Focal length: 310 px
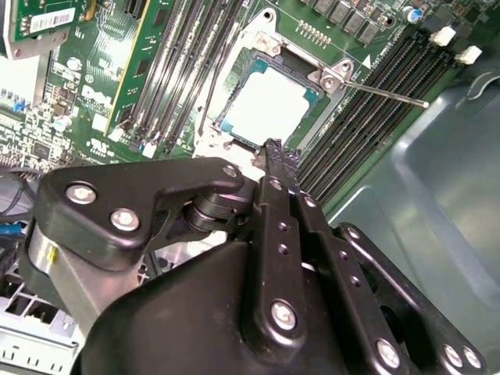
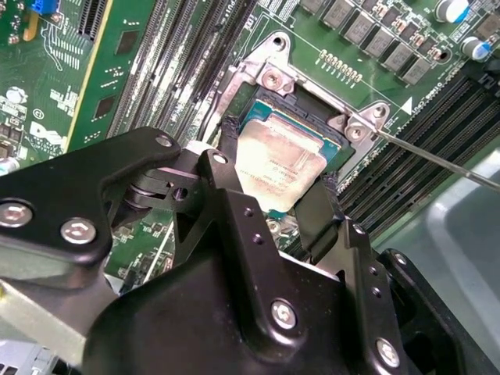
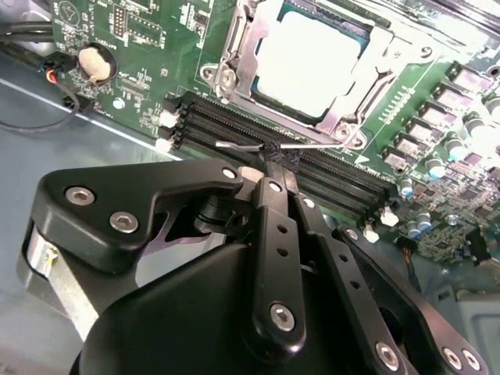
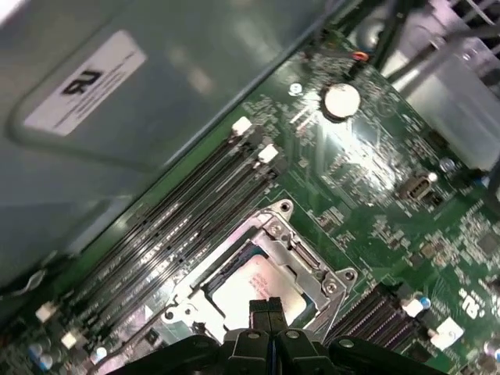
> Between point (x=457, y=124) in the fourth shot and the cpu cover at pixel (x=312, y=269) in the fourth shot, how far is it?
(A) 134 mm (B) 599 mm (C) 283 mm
A
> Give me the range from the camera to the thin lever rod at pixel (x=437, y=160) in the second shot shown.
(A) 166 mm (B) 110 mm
B
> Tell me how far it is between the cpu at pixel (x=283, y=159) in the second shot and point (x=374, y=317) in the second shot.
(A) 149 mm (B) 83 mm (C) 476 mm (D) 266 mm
B
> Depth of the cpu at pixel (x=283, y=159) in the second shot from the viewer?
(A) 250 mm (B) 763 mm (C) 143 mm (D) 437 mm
C
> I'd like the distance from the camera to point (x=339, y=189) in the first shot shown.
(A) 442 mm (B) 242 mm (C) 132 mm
B
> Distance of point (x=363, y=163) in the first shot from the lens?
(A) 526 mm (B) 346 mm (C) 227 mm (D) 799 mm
C
